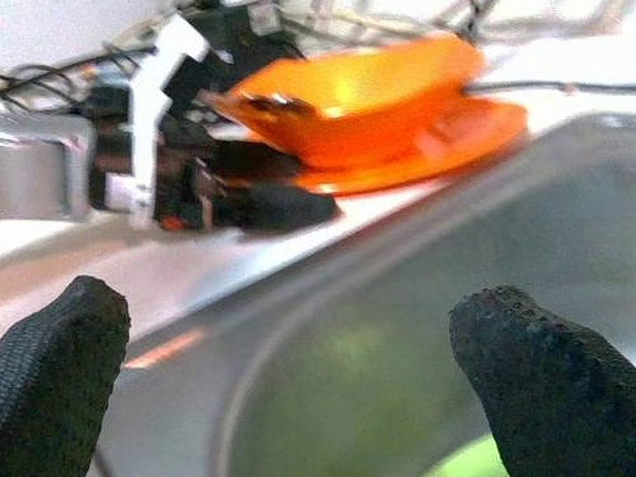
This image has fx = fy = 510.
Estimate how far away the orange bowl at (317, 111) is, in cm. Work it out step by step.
Physical span ≈ 13.6 cm
Opposite edges: (242, 123), (458, 91)
Span in the image = √((458 − 242)² + (123 − 91)²) = 218 px
Distance from the camera = focal length × physical span ÷ span in the image = 510 × 13.6 ÷ 218 = 31.8 cm
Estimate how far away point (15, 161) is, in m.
0.25
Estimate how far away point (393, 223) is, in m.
0.28
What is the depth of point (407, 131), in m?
0.32
